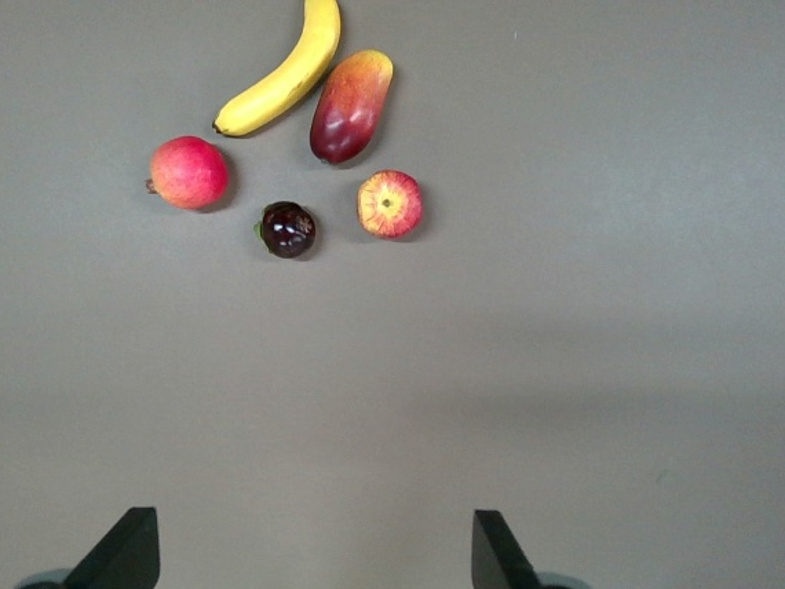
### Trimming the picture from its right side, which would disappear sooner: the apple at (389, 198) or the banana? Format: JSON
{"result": "the apple"}

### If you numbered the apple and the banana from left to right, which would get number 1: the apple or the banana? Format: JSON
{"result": "the banana"}

